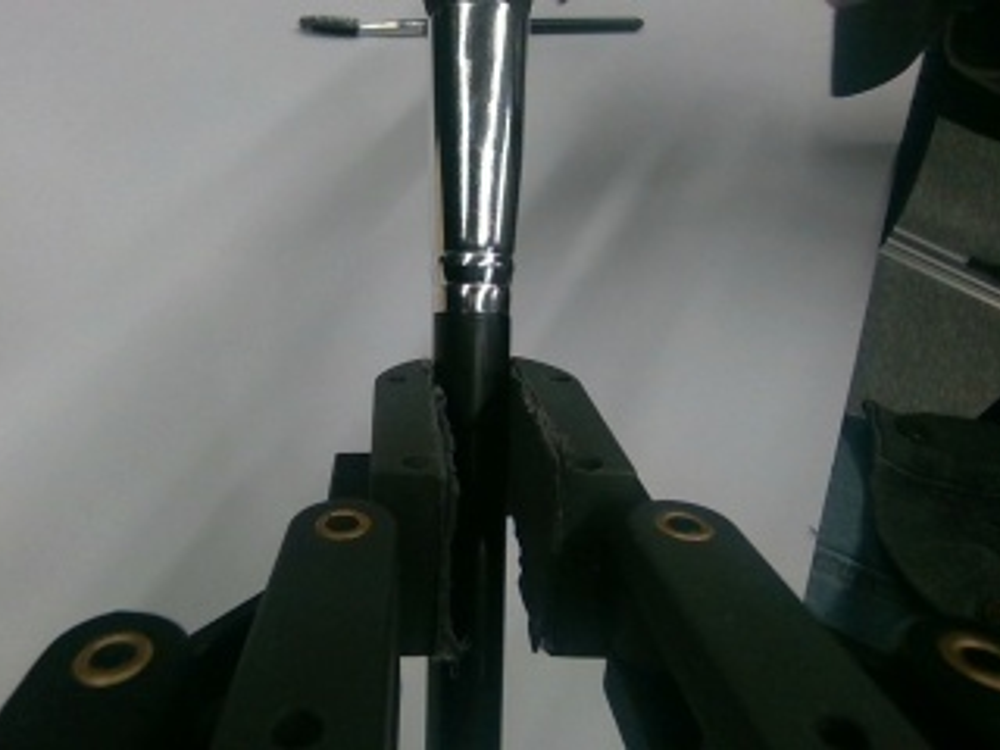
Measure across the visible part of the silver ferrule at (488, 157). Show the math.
Real span ≈ 1.1 cm
Edges: (434, 155), (519, 159)
Apparent span = √((519 − 434)² + (159 − 155)²) = 85 px
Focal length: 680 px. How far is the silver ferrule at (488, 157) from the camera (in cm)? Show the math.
Depth = focal length × real span ÷ apparent span = 680 × 1.1 ÷ 85 = 8.8 cm
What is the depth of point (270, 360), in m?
0.217
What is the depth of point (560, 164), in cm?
28.1
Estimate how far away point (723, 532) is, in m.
0.066
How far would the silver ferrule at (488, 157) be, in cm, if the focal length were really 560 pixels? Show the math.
Depth = focal length × real span ÷ apparent span = 560 × 1.1 ÷ 85 = 7.2 cm
